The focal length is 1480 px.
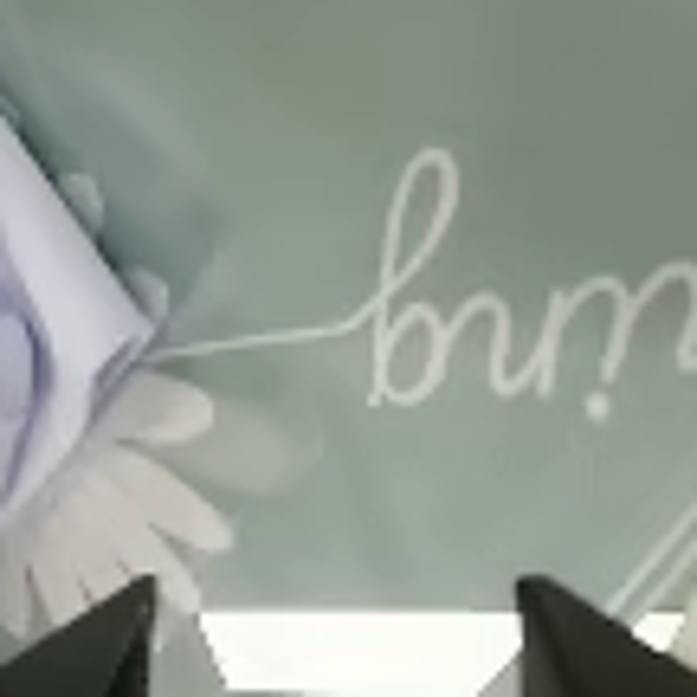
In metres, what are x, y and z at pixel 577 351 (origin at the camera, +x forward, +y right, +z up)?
(0.210, 0.032, 0.000)

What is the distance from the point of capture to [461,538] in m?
0.238

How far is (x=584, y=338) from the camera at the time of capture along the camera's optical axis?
20.8 cm

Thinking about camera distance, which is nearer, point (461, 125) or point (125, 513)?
point (461, 125)

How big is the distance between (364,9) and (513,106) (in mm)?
26

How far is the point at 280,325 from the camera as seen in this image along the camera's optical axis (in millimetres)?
241

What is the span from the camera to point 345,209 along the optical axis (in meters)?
0.223

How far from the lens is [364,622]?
260 mm

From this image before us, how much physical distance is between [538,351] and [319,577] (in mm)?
70

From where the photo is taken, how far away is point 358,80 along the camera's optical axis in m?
0.212

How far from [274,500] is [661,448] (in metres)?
0.077

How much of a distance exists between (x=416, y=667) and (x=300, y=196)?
8.6cm

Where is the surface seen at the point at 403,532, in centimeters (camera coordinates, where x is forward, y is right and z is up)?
(24.5, 0.9, -3.0)

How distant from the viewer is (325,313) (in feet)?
0.768

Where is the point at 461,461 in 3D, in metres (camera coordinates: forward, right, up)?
(0.231, 0.018, -0.018)

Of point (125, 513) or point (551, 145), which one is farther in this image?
point (125, 513)

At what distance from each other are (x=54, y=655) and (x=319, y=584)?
4.02 inches

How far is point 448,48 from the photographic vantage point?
201 millimetres

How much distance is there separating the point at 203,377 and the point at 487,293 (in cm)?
6.3

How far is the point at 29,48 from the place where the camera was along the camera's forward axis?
24.7cm
